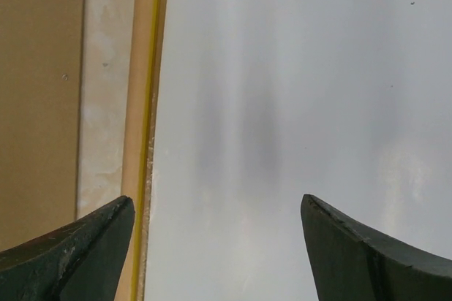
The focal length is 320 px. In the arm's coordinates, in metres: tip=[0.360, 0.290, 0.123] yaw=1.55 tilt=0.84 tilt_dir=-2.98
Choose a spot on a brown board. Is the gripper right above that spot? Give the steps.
Brown board: pixel (0, 29)
Where the gripper would land: (244, 177)
Error right in the image ≈ -0.212 m
Error up in the image ≈ 0.126 m
Image right, in the arm's axes = (cos(yaw), sin(yaw)) = (cos(1.55), sin(1.55)) = (0.021, 1.000)
Image up, in the arm's axes = (-sin(yaw), cos(yaw)) = (-1.000, 0.021)
Move = error right × image right + error up × image up = -0.212 × (0.021, 1.000) + 0.126 × (-1.000, 0.021) = (-0.130, -0.209) m
New position = tip + move = (0.360, 0.290) + (-0.130, -0.209) = (0.230, 0.081) m
Distance to move = √((-0.130)² + (-0.209)²) = 0.246 m
Lined up (within 0.02 m)? 0.246 ≥ 0.02, so no
